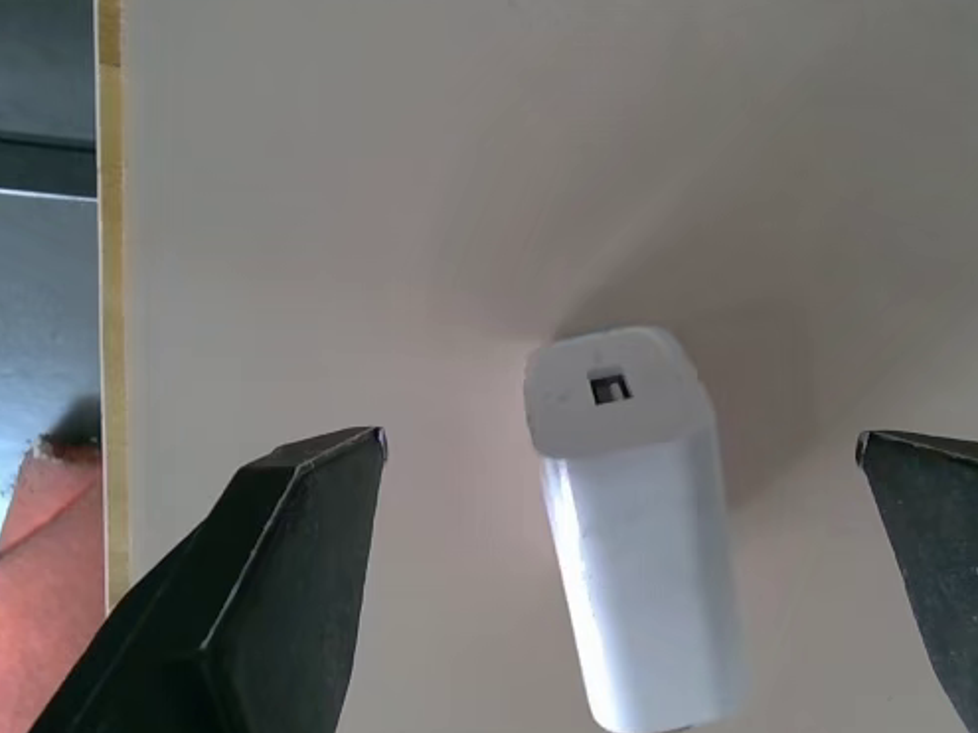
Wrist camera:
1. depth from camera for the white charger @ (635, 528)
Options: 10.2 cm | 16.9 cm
10.2 cm
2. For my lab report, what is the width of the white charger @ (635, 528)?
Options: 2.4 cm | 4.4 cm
2.4 cm
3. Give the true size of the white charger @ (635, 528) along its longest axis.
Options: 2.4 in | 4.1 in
2.4 in
